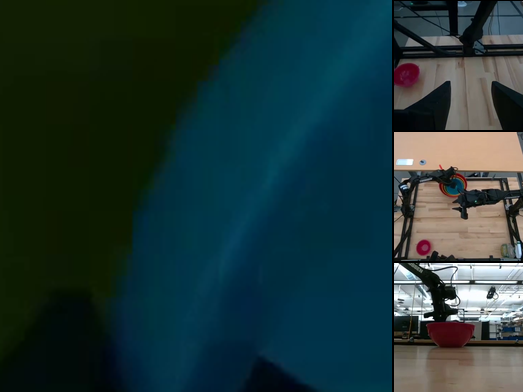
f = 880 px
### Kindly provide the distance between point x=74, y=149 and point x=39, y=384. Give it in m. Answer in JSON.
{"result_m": 0.048}

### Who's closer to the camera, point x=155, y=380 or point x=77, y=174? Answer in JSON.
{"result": "point x=155, y=380"}

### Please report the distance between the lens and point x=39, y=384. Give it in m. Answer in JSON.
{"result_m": 0.078}

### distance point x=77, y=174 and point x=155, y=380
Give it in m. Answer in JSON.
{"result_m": 0.049}

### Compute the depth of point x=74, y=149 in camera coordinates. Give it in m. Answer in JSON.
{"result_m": 0.120}

